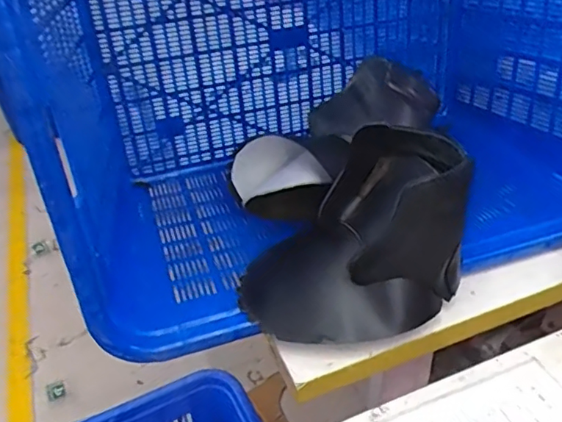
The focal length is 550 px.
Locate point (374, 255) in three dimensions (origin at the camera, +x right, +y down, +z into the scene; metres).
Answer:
(0.105, 0.050, 0.617)

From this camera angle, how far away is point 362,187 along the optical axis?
680 mm

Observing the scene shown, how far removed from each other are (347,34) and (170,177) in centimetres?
39.2

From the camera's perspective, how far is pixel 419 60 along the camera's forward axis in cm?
99.8

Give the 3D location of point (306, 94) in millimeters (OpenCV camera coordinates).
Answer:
(45, -205, 964)

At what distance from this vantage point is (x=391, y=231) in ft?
1.99

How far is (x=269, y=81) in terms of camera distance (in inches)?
36.72

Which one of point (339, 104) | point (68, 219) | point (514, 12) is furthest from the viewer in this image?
point (514, 12)

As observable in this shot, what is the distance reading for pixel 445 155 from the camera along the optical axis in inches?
25.17

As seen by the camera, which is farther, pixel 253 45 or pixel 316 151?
pixel 253 45

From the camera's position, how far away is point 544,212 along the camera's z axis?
32.15 inches

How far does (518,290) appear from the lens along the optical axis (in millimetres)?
698

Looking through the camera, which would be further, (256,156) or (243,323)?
(256,156)

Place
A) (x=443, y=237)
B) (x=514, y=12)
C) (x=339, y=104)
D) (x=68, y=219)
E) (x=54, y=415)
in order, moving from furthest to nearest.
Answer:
1. (x=54, y=415)
2. (x=514, y=12)
3. (x=339, y=104)
4. (x=443, y=237)
5. (x=68, y=219)

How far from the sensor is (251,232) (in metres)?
0.81

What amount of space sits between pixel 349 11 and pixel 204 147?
336 mm

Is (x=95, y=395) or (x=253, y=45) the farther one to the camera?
(x=95, y=395)

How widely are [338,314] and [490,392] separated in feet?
0.59

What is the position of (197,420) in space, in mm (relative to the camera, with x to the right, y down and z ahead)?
(-163, 409, 1061)

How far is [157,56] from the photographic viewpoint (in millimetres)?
860

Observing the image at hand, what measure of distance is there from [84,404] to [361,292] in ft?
3.48

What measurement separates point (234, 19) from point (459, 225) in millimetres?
487

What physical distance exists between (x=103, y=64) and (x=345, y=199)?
0.44 meters
